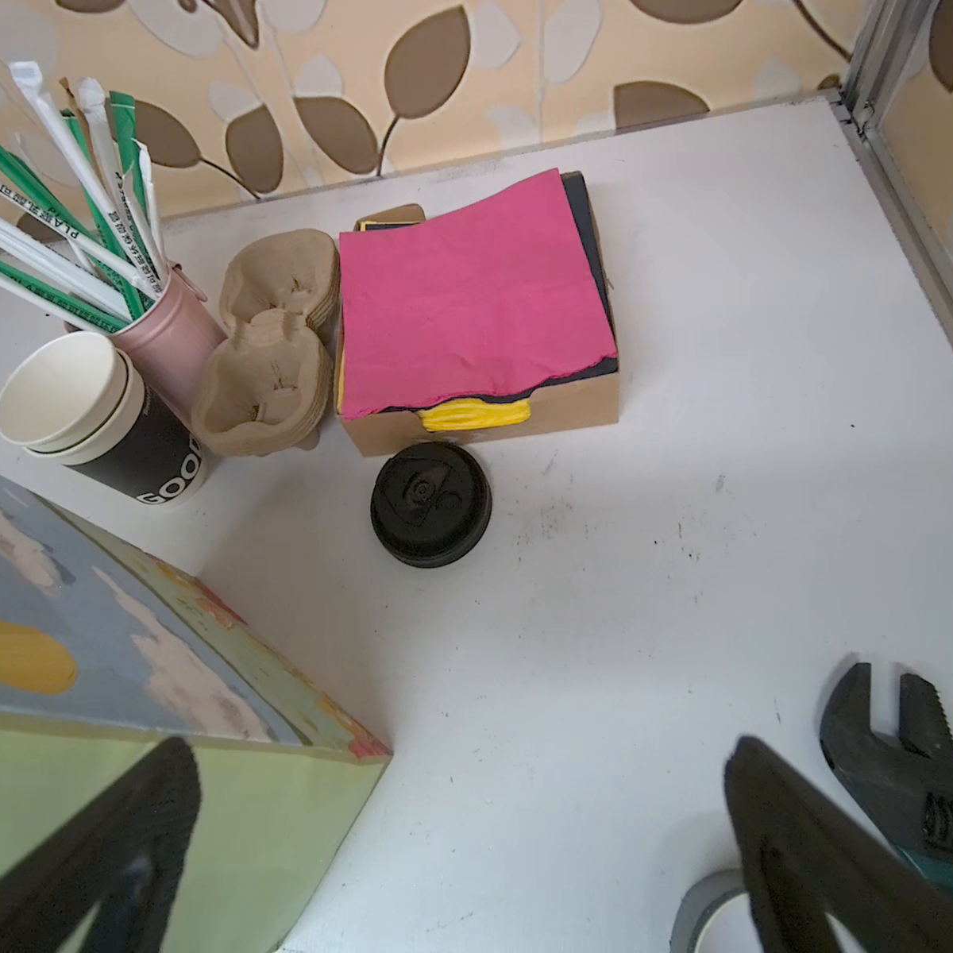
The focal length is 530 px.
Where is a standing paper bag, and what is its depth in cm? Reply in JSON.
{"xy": [11, 578], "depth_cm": 16.5}
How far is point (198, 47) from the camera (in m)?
0.54
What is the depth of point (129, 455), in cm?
38.5
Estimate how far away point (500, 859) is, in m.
0.29
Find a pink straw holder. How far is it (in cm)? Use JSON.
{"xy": [167, 330], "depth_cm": 41.4}
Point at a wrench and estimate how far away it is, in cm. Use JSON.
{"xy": [902, 775], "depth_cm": 26.3}
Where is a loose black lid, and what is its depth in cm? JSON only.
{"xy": [430, 503], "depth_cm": 37.6}
